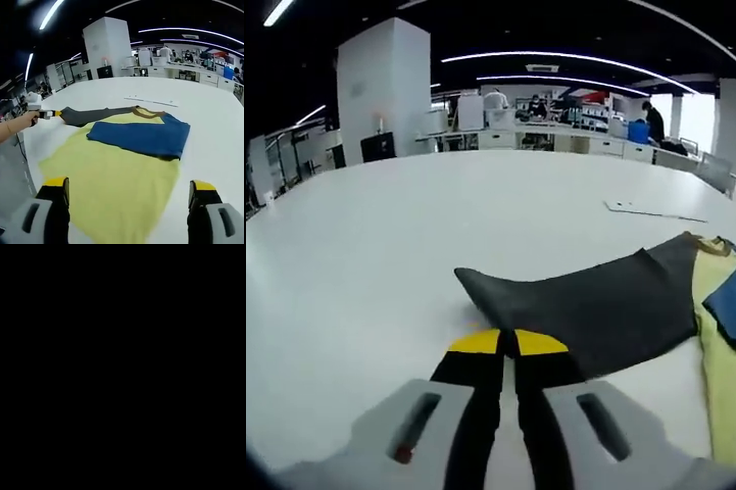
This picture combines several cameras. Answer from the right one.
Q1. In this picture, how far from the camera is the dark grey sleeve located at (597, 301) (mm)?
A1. 185

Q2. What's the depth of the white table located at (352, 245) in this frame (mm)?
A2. 312

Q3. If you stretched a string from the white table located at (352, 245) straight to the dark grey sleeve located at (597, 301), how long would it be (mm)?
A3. 365

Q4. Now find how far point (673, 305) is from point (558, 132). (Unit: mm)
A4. 2256

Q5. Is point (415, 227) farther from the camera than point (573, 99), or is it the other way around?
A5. point (573, 99)

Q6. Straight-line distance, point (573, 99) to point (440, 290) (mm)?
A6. 6309

